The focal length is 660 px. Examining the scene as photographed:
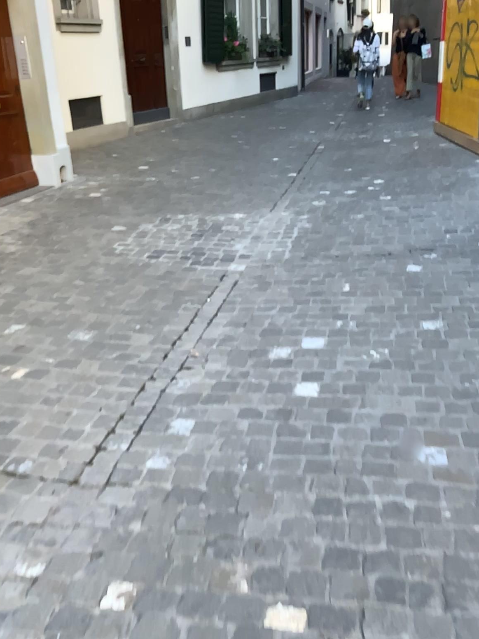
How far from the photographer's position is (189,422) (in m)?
2.47

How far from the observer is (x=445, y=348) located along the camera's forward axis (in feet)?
9.36

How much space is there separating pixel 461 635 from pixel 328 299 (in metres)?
2.21

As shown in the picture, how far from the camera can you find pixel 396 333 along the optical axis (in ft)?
9.99

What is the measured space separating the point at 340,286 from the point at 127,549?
221cm

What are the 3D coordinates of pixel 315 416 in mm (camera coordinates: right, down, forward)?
(281, 358, 2430)

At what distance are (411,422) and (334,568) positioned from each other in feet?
2.55

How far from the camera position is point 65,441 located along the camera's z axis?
2.39 meters

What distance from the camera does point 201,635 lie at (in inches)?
60.5

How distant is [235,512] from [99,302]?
199 cm

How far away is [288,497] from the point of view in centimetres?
201

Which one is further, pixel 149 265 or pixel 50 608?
pixel 149 265

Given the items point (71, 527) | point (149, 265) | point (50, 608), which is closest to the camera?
point (50, 608)

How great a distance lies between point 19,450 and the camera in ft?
7.67

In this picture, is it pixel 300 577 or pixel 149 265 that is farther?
pixel 149 265

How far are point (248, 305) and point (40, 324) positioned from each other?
3.54 feet

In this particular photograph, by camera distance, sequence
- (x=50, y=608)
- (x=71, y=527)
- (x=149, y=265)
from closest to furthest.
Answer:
(x=50, y=608) → (x=71, y=527) → (x=149, y=265)

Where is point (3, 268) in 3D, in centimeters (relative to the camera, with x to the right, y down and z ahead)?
(-153, -33, 431)

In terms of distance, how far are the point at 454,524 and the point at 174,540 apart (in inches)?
31.0

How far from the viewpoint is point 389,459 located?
2138 mm

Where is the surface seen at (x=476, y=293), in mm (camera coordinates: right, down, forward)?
(1229, -137, 3428)

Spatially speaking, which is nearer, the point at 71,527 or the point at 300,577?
the point at 300,577

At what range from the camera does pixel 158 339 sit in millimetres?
3189
